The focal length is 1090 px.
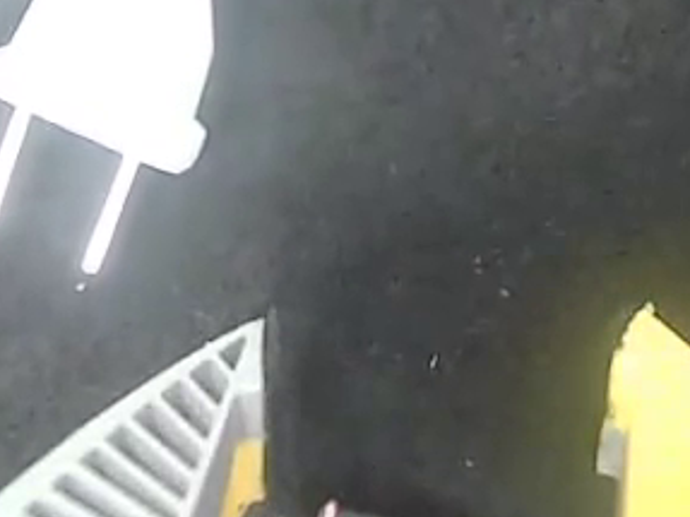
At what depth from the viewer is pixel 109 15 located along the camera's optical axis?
0.115 meters

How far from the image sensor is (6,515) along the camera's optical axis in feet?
0.310

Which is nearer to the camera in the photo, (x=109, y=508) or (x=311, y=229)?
(x=109, y=508)

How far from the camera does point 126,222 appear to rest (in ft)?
0.436

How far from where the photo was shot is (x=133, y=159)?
12.8 cm

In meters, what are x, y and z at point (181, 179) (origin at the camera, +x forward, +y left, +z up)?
(0.132, 0.020, 0.010)

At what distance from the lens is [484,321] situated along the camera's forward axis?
0.138 m

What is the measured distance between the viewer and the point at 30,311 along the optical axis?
135 mm

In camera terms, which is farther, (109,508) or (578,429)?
(578,429)

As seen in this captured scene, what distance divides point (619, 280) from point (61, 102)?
7.1 cm

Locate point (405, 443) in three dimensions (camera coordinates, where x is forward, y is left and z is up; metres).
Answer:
(0.141, -0.008, -0.024)

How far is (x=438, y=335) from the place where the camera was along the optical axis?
138 mm

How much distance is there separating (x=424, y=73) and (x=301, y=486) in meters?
0.055

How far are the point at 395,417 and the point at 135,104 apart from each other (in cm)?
5.2

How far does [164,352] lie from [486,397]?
4.1 centimetres

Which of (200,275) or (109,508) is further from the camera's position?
(200,275)

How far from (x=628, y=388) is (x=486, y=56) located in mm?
43

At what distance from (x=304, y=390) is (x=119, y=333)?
24 millimetres

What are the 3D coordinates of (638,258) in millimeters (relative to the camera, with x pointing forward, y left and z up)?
(136, -37, 0)

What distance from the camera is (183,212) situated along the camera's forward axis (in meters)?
0.133

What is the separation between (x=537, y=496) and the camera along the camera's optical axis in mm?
144
